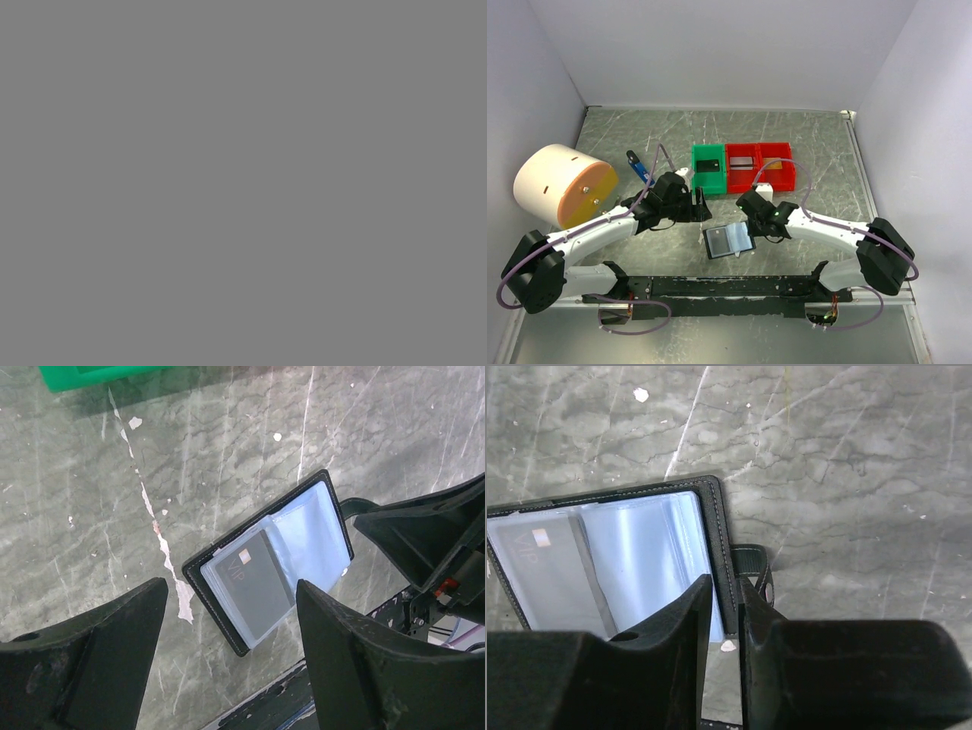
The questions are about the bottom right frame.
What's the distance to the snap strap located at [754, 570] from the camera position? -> Around 17.6 cm.
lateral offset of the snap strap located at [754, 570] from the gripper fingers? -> Right 1.5 cm.
